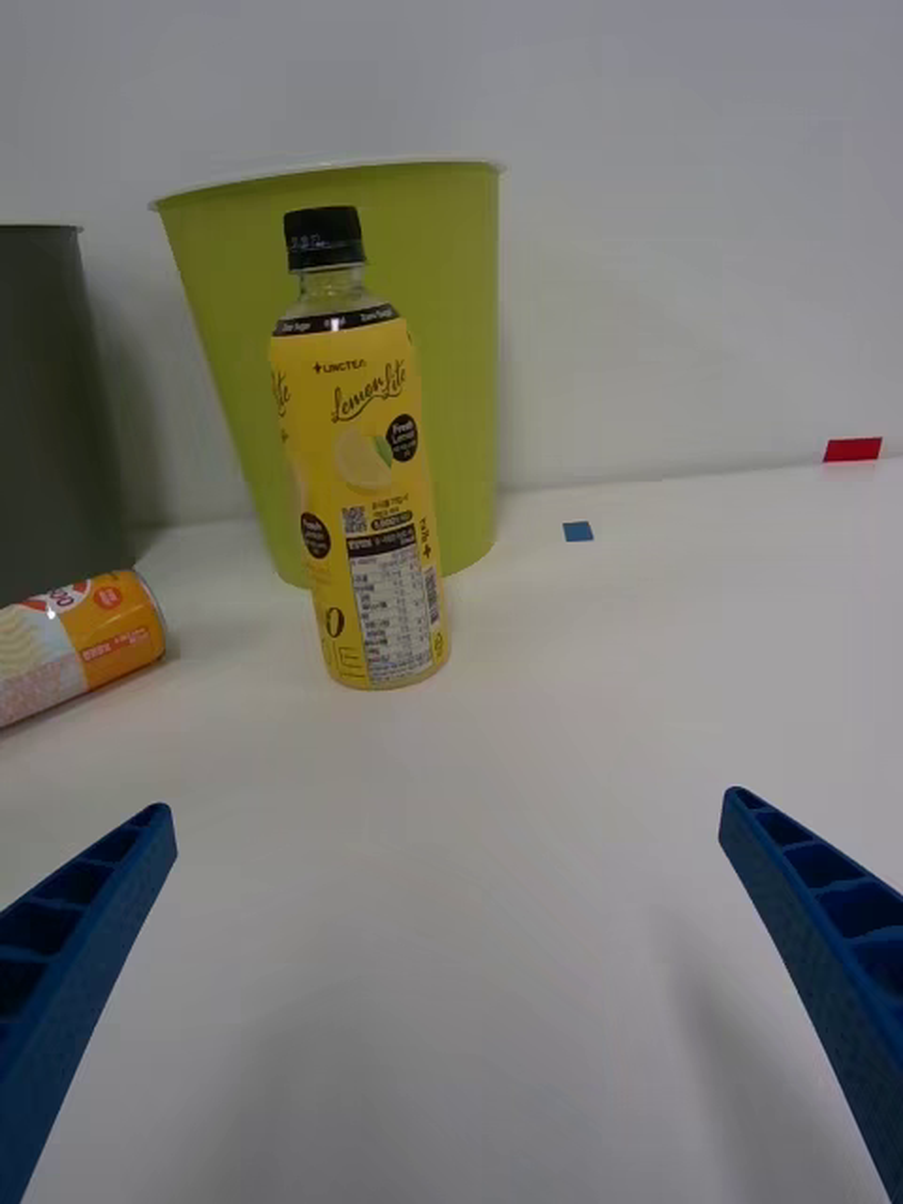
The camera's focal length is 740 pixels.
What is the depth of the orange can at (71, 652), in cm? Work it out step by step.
Real span ~ 5.2 cm
Edges: (47, 593), (88, 691)
Span in the image = sqrt((88 - 47)**2 + (691 - 593)**2) = 106 px
Distance = focal length * real span / span in the image = 740 * 5.2 / 106 = 36.3 cm
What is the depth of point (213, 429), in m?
0.592
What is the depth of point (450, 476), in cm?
44.7
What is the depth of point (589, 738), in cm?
30.5
